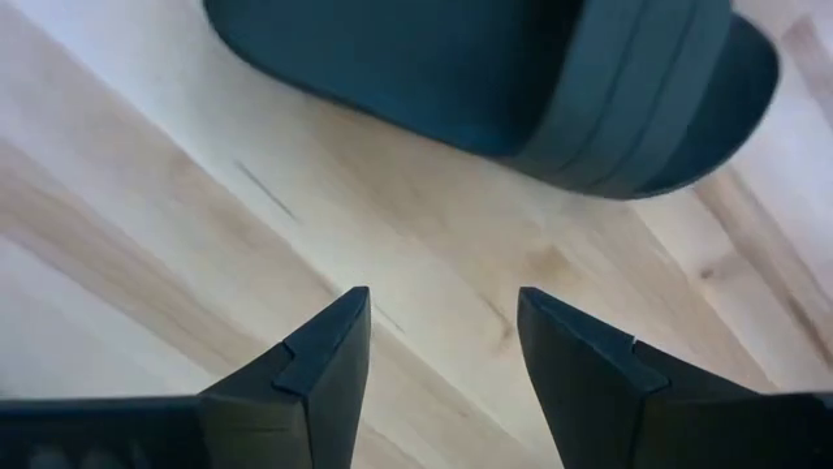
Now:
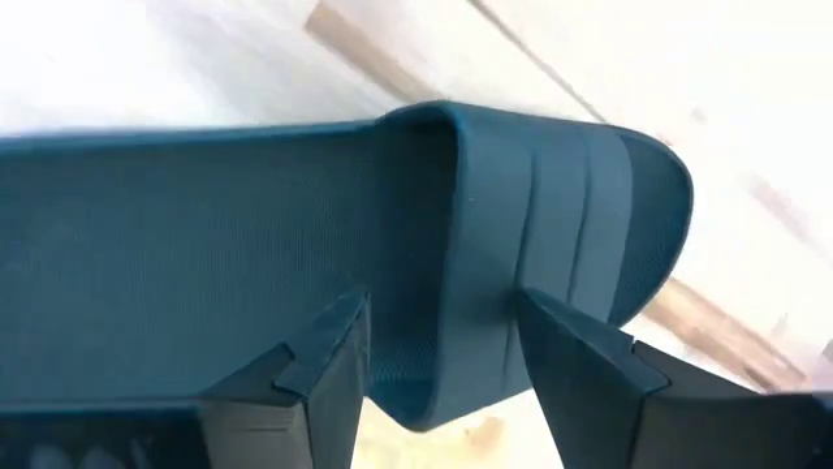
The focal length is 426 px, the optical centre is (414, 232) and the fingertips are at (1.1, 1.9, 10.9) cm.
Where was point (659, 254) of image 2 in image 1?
[733, 116]
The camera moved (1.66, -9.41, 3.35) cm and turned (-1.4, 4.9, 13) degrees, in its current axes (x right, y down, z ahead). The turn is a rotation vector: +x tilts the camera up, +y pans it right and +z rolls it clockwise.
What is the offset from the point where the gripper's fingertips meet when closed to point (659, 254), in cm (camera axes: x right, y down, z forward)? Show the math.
Match in image 1: (733, 116)
Lens distortion: small
Without the rotation = (733, 116) rotated by (1.4, -4.9, -13) degrees = (649, 50)
Disparity in y = 50 − 254 = -204 px
Pixels from centre = 50 − 232 = -182 px
Depth = (focal length × move down − pixels from centre × move ahead) ÷ disparity = (426 × (-9.41) − (-182) × 3.35) ÷ (-204) = (-4008.66 − (-609.7)) ÷ (-204) = -3398.96 ÷ (-204) = 16.7 cm
Right of the camera = (x − centre x) × depth ÷ focal length = (659 − 414) × 16.7 ÷ 426 = 9.6 cm
Down from the camera = (y − centre y) × depth ÷ focal length = (254 − 232) × 16.7 ÷ 426 = 0.9 cm
From the fingertips = (right, down, depth) − fingertips = (9.6, 0.9, 16.7) − (1.1, 1.9, 10.9) = (8.5, -1.0, 5.8) cm
If I closed now, would that point be between the fingertips? no
